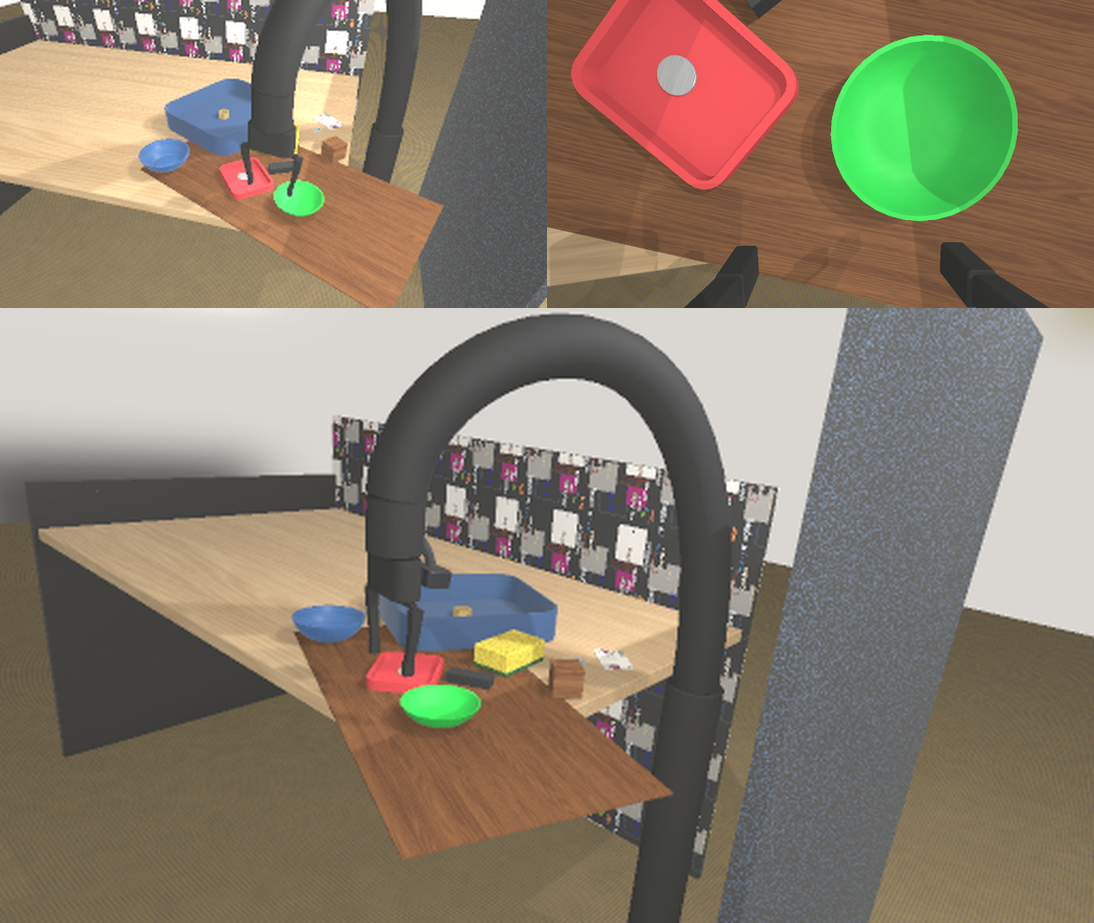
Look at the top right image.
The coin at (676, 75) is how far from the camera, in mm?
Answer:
About 163 millimetres
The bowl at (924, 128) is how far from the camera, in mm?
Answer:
About 165 millimetres
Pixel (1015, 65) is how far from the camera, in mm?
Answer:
About 163 millimetres
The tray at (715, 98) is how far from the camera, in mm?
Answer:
About 166 millimetres
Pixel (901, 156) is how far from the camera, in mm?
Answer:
About 168 millimetres
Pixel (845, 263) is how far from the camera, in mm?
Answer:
About 184 millimetres
